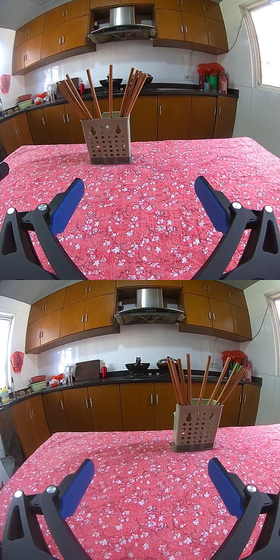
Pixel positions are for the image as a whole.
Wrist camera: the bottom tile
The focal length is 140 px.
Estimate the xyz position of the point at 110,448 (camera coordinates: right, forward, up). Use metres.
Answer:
(-0.091, 0.416, -0.087)

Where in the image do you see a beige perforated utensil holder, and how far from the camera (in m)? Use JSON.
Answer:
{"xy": [195, 428], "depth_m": 0.361}

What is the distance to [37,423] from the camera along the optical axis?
149.7 cm

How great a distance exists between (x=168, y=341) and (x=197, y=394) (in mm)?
979

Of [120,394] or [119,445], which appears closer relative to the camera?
[119,445]

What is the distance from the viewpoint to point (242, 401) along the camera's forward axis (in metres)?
1.47

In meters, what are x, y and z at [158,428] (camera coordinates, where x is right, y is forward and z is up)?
(0.225, 1.662, -0.106)

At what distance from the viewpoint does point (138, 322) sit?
1.67 m

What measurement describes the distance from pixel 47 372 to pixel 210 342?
287.9 cm

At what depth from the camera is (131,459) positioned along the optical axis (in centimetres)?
36.3

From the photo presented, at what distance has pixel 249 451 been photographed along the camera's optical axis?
33.6cm

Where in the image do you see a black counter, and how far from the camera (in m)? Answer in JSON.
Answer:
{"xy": [130, 379], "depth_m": 1.515}

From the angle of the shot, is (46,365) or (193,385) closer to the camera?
(193,385)

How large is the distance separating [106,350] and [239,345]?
7.389 ft

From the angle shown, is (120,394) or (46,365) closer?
(120,394)

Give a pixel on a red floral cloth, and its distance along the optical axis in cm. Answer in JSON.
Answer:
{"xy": [130, 477], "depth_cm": 29.7}

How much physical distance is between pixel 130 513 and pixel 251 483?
277 millimetres

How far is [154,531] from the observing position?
0.17 metres

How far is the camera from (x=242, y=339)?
1470 millimetres

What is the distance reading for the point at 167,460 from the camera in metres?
0.35
